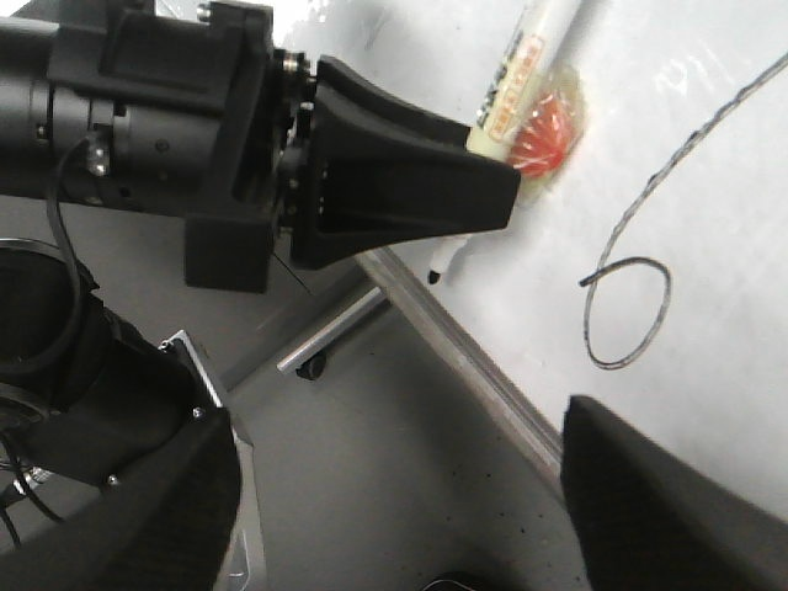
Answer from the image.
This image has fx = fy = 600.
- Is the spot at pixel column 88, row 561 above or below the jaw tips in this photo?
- The spot at pixel column 88, row 561 appears below the jaw tips in the photo.
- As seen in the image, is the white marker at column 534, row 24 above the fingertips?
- Yes.
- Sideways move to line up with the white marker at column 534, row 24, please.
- 4.5 centimeters to the right or so.
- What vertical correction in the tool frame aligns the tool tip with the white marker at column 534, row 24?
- Move the gripper 8.0 centimeters up.
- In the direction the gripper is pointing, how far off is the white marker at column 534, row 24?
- Around 11.3 centimeters forward.
